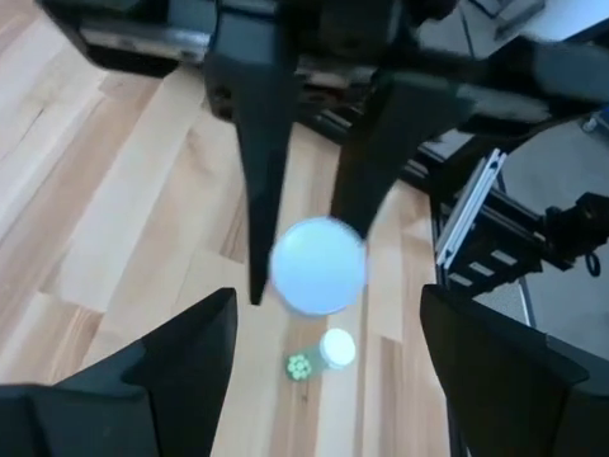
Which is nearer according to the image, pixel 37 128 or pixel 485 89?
pixel 485 89

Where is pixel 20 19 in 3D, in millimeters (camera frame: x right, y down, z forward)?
(-257, -189, 361)

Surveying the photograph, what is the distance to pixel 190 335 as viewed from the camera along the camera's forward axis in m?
0.075

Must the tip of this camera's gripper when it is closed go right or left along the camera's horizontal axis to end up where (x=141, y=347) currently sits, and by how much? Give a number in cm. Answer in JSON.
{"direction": "left", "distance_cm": 3.5}

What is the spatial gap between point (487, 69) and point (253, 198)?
95 mm

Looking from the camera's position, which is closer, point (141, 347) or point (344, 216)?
point (141, 347)

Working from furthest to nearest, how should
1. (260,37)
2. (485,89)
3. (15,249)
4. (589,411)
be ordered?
(15,249)
(485,89)
(260,37)
(589,411)

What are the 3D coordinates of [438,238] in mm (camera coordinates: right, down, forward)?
(169, 12, 528)

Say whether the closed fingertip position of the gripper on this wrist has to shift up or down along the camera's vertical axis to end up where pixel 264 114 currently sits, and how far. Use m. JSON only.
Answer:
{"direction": "up", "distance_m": 0.055}

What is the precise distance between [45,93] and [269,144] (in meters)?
0.306

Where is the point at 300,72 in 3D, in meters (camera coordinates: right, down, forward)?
(-0.002, -0.054, 0.144)

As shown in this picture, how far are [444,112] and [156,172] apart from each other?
283 millimetres

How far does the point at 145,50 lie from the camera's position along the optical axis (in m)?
0.137

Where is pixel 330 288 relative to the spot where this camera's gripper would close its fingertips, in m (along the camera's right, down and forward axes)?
(0.001, -0.004, 0.001)

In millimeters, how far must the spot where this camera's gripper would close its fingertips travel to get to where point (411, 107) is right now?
69

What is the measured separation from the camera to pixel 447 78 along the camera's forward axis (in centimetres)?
14.2

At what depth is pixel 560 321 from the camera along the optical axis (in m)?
2.256

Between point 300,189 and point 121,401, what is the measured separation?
0.397m

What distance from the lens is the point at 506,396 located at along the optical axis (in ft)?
0.232

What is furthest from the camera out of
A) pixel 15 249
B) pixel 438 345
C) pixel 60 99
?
pixel 60 99

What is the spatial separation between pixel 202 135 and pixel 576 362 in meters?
0.388

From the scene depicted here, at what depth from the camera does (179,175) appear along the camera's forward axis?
36.7cm

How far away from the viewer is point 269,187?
0.134 m

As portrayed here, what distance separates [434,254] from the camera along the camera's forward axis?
20.15 inches

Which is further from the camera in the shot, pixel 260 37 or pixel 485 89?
pixel 485 89

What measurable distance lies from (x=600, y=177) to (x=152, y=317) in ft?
14.400

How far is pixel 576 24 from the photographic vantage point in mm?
401
